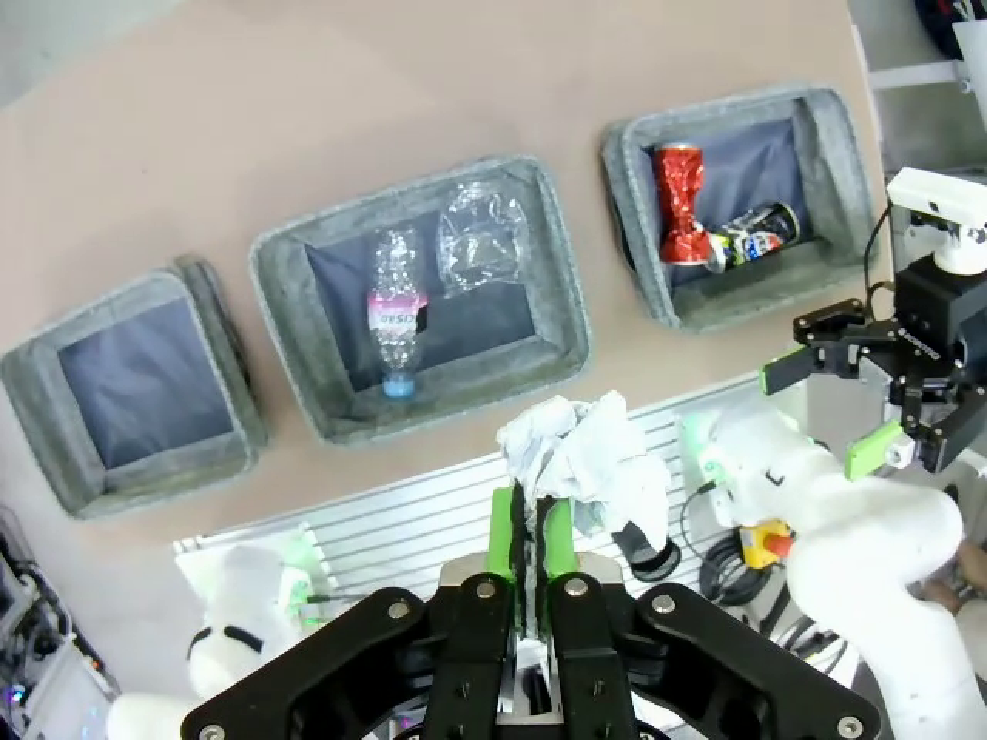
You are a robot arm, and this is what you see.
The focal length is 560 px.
If the bottle at [395, 299] had to go to where the crushed red can at [680, 173] is, what would the move be in the camera's left/right, up/down and forward/back directions? Use centimeters. A rough figure will do. Answer: right by 28, up by 13 and back by 0
Is the bottle skinnier than 6.4 centimeters? Return a boolean. Answer: True
